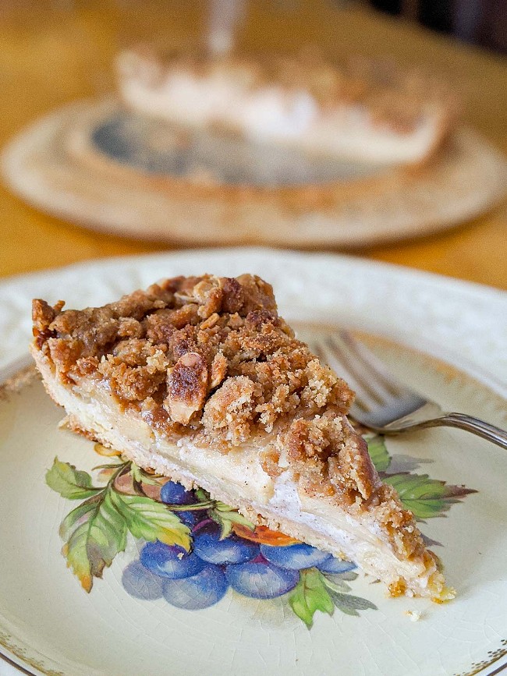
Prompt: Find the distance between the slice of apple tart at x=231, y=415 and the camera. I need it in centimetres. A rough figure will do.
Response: 25

